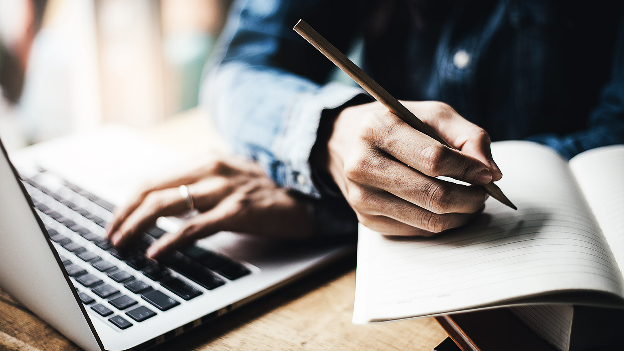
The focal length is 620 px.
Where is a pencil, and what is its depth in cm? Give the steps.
Location: (380, 94)
Edges: (298, 23), (517, 209)
Apparent size = √((517 - 298)² + (209 - 23)²) = 287 px
True size ≈ 17.7 cm
Depth = focal length × true size / apparent size = 620 × 17.7 / 287 = 38.2 cm
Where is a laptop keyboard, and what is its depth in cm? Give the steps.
Location: (118, 268)
Edges: (24, 185), (196, 296)
Apparent size = √((196 - 24)² + (296 - 185)²) = 205 px
True size ≈ 15.4 cm
Depth = focal length × true size / apparent size = 620 × 15.4 / 205 = 46.6 cm
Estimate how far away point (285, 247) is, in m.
0.50
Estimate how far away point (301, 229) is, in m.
0.51
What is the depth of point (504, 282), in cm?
35.8
